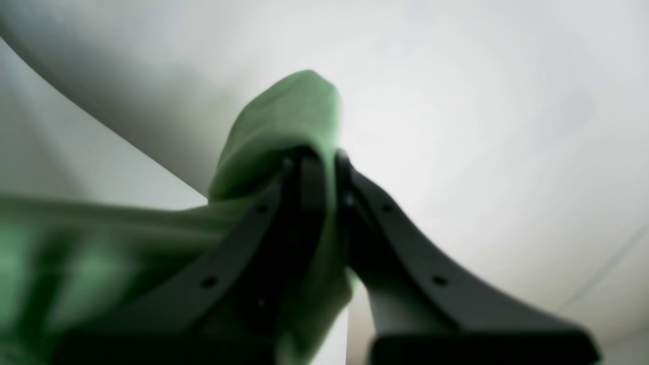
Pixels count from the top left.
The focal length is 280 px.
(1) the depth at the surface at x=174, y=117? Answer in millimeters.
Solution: approx. 544 millimeters
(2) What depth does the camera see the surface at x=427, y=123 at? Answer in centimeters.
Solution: approx. 48.9 centimeters
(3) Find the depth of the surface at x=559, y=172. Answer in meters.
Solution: approx. 0.512 meters
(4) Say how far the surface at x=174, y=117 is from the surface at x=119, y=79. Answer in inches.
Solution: approx. 4.3 inches
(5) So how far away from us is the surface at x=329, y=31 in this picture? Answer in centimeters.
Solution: approx. 41.1 centimeters
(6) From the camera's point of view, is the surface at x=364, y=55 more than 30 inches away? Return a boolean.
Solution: false
